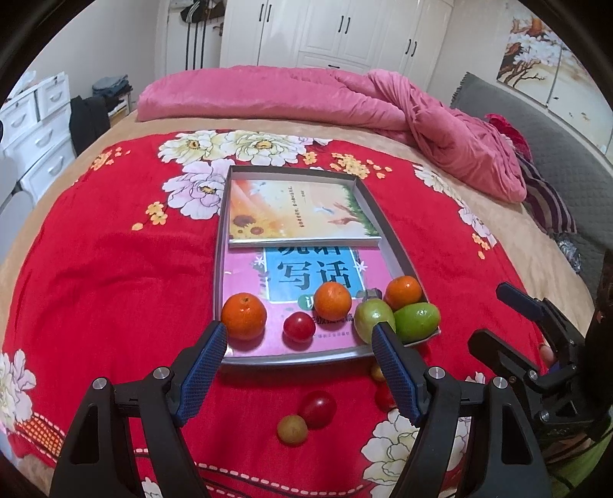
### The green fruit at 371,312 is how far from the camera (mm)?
Maybe 211 millimetres.

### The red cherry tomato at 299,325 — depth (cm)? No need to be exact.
About 20 centimetres from the camera.

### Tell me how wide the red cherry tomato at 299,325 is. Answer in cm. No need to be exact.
3 centimetres or so.

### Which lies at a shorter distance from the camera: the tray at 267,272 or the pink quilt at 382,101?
The tray is closer to the camera.

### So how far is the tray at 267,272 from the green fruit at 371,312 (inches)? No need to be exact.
Somewhere around 5 inches.

